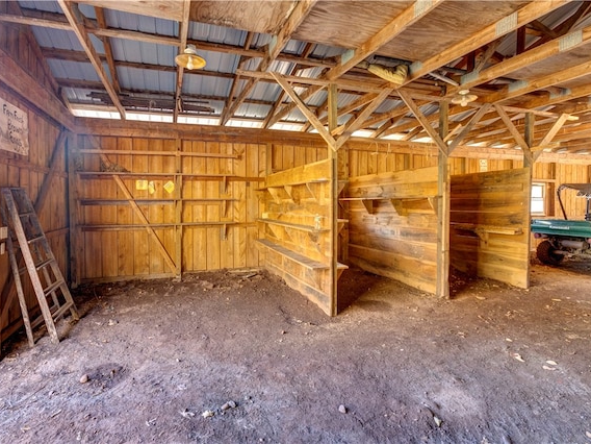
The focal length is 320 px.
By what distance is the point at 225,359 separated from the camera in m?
2.79

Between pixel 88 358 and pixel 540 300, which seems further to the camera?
pixel 540 300

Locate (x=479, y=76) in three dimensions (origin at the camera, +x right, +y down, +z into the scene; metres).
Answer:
(2.13, -1.68, 3.78)

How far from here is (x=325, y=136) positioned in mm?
3815

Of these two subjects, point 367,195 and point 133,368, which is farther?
point 367,195

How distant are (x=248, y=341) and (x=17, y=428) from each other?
1.76m

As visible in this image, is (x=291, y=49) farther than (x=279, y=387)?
Yes

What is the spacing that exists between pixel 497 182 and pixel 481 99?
1437 millimetres

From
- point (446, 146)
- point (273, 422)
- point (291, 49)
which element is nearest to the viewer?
point (273, 422)

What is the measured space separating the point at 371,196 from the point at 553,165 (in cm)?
704

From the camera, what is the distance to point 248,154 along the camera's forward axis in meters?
6.06

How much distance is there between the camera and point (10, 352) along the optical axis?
275 centimetres

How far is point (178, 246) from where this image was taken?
5612 mm

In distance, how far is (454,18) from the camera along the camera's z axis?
8.91 feet

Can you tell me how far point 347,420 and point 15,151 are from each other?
12.9 ft

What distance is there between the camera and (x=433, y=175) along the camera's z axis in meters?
4.57

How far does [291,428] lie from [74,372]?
1838 mm

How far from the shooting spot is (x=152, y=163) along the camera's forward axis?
5.49 meters

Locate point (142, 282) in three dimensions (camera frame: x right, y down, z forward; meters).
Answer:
(-2.57, 1.02, 5.25)

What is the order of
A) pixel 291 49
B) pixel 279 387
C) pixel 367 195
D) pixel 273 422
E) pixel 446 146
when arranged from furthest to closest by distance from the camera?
pixel 367 195 > pixel 446 146 > pixel 291 49 > pixel 279 387 > pixel 273 422

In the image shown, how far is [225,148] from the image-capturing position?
19.4 feet

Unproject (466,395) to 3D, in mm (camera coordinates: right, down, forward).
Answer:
(1210, 1229, 2308)

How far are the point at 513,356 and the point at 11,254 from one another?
4.69 metres
